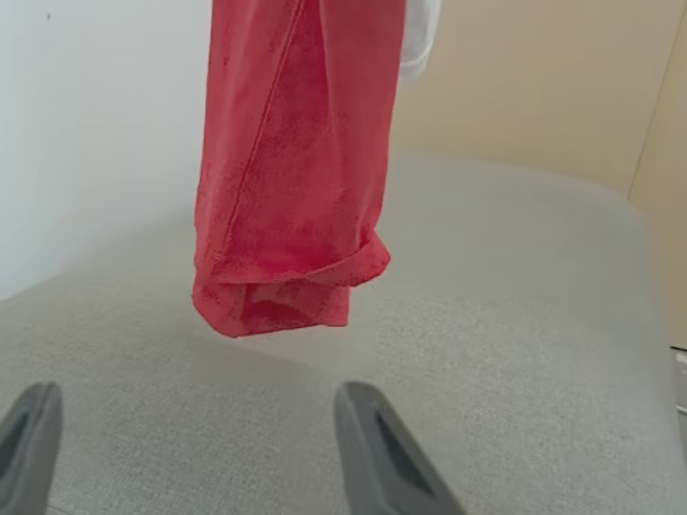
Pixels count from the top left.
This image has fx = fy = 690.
the depth at the spot at (9, 319) (millimeters)? Number only.

487

Say whether the spot at (429, 263) sits closer to the lens than the spot at (302, 276) does. (Y/N)

N

How much further from the camera does the spot at (602, 7) appear to be than the spot at (227, 139) (millimeters)? Number only.

1053

Estimate the true distance between the spot at (429, 263) and the spot at (227, 139). Measure in millimeters. Number only.

361

How far back from the lens is the spot at (220, 437) (millimeters)? Number only.

388

Please report the distance between the lens and the spot at (446, 89). Measure in millimeters. Number only.

1507

Now find how far the spot at (302, 276) is from the spot at (602, 7). Measure in millimeters. Number only.

1210

